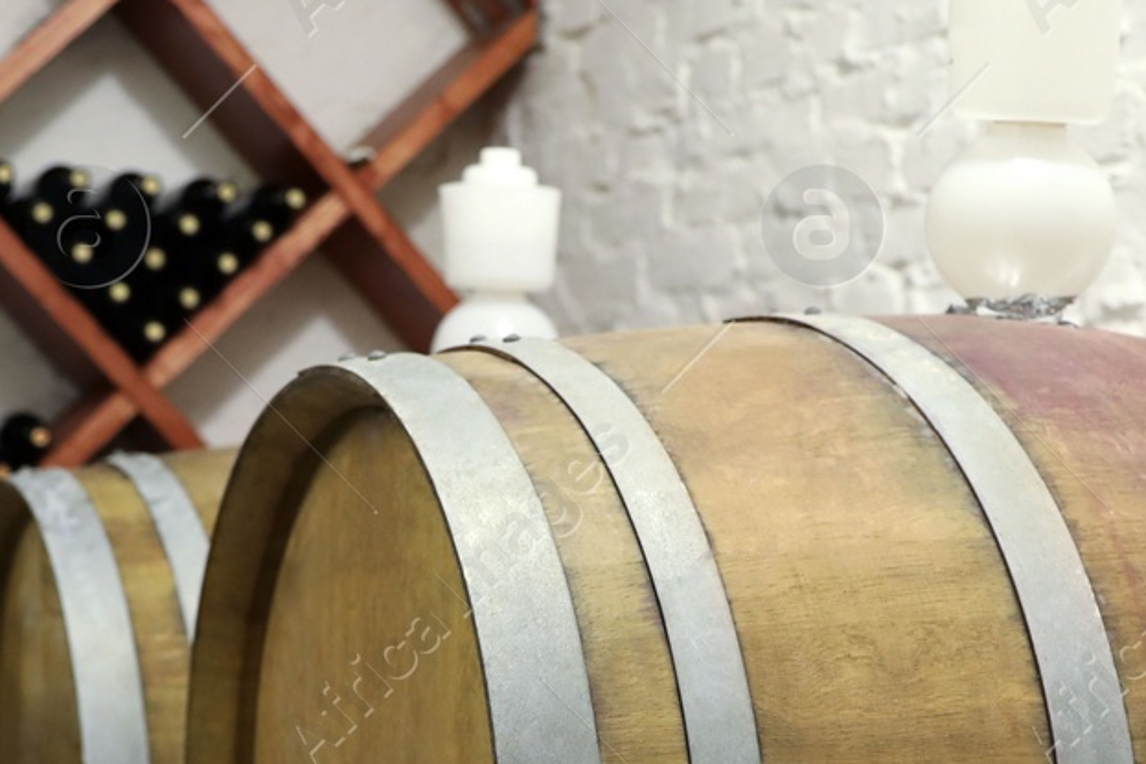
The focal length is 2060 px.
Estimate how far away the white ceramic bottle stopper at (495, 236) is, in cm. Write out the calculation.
Opposite edges: (499, 146), (492, 341)
Actual span ~ 23.3 cm
Span in pixels = sqrt((499 - 492)**2 + (341 - 146)**2) = 195 px
Depth = focal length * actual span / span in pixels = 2060 * 23.3 / 195 = 246.1 cm
